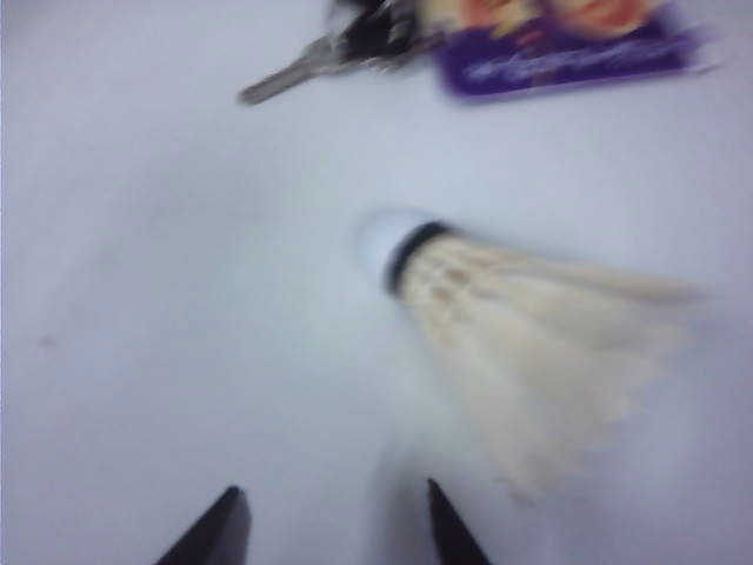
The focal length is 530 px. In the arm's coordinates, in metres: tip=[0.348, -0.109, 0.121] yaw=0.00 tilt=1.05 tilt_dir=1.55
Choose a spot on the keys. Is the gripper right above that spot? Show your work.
Keys: at (319, 53)
Going straight down, the gripper lands at: (337, 530)
Gap right in the image ≈ -0.019 m
Gap up in the image ≈ 0.167 m
Image right, in the arm's axes = (cos(yaw), sin(yaw)) = (cos(0.00), sin(0.00)) = (1.000, 0.000)
Image up, in the arm's axes = (-sin(yaw), cos(yaw)) = (0.000, 1.000)
Move = gap right · image right + gap up · image up = -0.019 · (1.000, 0.000) + 0.167 · (0.000, 1.000) = (-0.019, 0.167) m
Target = tip + move = (0.348, -0.109) + (-0.019, 0.167) = (0.329, 0.058) m
Length of the move = √((-0.019)² + 0.167²) = 0.168 m
Lined up (within 0.02 m)? 0.168 ≥ 0.02, so no
